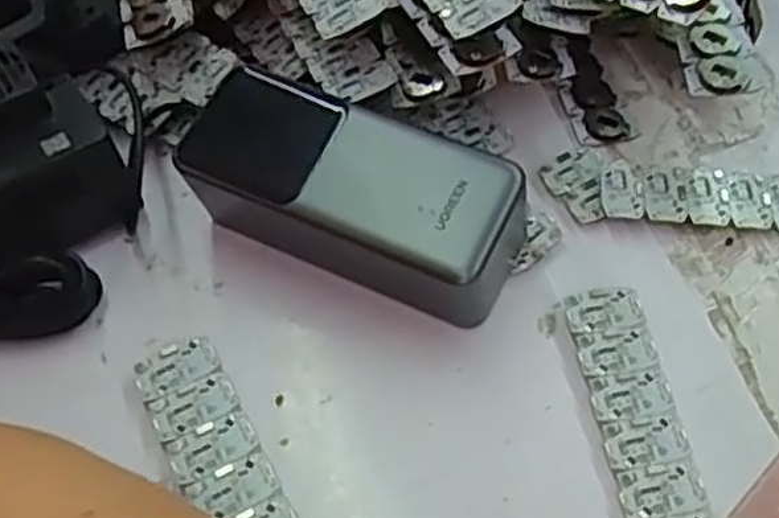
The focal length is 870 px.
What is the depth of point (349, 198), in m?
0.312
